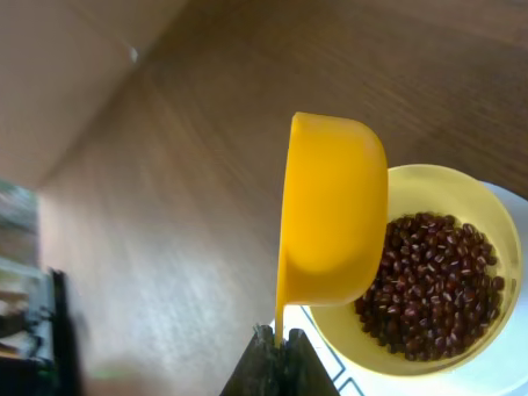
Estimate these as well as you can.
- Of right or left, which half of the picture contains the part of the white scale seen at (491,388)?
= right
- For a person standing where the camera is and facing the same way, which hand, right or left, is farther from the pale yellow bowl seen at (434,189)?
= left
